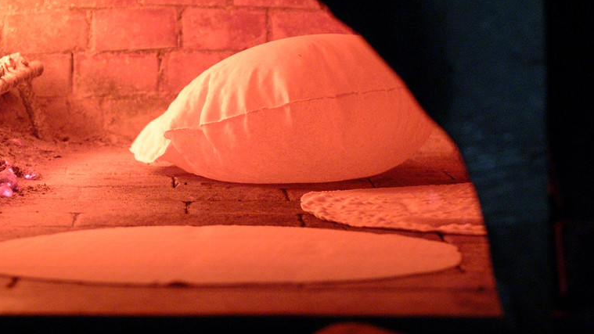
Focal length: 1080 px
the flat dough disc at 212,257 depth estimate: 0.797 m
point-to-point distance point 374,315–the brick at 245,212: 0.261 m
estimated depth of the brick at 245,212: 0.940 m
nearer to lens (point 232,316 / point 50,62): point 232,316
